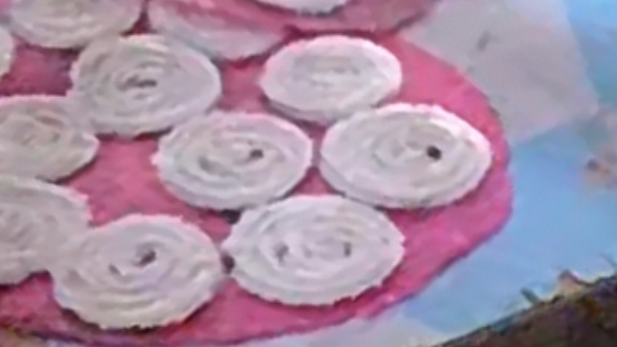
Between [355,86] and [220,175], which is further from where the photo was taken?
[355,86]

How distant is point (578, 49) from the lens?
82.4 centimetres

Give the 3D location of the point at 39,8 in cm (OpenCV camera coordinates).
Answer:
(-16.4, -10.1, 86.5)

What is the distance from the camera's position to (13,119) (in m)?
0.744

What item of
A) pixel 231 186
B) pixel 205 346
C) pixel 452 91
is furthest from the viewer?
pixel 452 91

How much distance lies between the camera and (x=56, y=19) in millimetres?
875

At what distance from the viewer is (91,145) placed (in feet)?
2.424

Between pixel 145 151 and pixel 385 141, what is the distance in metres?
0.124

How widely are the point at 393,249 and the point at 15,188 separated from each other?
185 mm

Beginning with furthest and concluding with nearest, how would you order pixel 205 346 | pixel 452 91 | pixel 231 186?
pixel 452 91 → pixel 231 186 → pixel 205 346

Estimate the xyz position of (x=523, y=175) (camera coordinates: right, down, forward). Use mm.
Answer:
(107, 1, 727)

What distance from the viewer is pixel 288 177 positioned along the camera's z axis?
0.713m

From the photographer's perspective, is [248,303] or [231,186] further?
[231,186]

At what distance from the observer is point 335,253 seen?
26.36 inches

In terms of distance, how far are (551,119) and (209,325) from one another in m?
0.238

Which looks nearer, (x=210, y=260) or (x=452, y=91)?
(x=210, y=260)

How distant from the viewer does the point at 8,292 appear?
2.123 feet

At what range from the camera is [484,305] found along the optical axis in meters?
0.637

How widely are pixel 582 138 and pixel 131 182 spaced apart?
236 mm

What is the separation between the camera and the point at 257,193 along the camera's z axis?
70.7 cm

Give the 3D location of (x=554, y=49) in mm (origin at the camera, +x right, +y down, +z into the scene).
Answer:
(140, -71, 824)

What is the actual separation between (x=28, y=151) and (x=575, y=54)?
0.313 m
